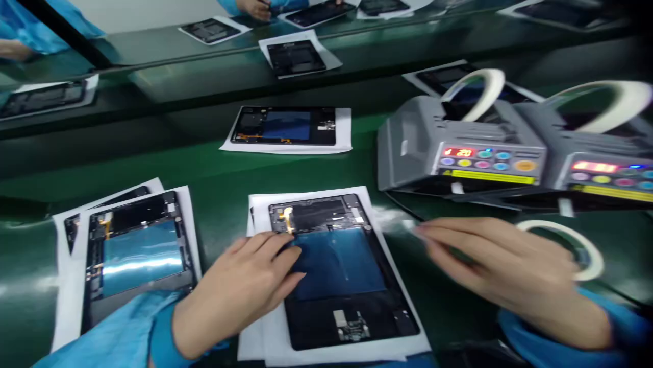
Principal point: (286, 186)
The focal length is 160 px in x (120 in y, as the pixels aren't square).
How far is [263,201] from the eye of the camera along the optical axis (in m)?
0.291

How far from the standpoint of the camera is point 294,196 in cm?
29.2

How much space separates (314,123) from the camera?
1.284 ft

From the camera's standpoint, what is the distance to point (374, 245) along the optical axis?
0.248 meters

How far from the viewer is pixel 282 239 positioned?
0.654 ft

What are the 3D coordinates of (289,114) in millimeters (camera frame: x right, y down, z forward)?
(7, -239, 412)

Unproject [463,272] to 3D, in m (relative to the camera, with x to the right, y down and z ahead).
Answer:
(0.158, 0.101, 0.146)

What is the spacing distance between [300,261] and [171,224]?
9.12 inches

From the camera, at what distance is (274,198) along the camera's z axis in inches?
11.44

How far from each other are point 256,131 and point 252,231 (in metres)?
0.296

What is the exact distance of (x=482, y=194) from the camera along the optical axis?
0.756 feet

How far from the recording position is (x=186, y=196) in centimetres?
31.1

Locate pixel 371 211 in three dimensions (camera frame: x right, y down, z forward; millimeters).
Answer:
(143, 56, 277)

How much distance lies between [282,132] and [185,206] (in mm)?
291

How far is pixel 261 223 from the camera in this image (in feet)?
0.901
